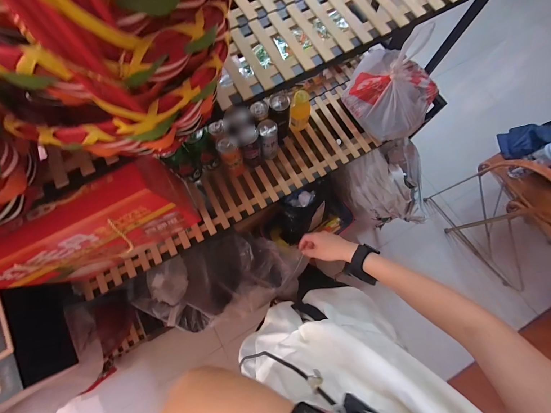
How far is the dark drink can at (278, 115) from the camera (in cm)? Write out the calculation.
Opposite edges: (280, 92), (280, 144)
Real span ≈ 14.7 cm
Apparent span = 144 - 92 = 52 px
Focal length ≈ 230 px
Distance = focal length · real span / apparent span = 230 · 14.7 / 52 = 65.0 cm
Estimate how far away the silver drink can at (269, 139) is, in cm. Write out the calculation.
Opposite edges: (265, 119), (273, 159)
Real span ≈ 11.3 cm
Apparent span = √((273 - 265)² + (159 - 119)²) = 41 px
Distance = focal length · real span / apparent span = 230 · 11.3 / 41 = 63.4 cm
